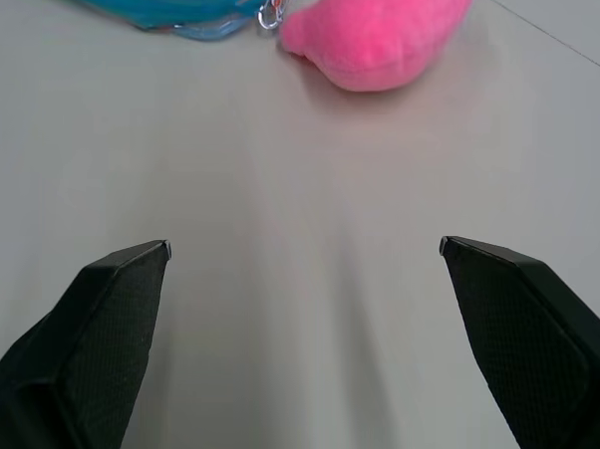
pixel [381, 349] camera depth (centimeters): 16
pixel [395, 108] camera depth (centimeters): 23
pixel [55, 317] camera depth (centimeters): 6
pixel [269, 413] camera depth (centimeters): 15
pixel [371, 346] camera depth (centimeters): 16
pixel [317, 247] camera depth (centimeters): 19
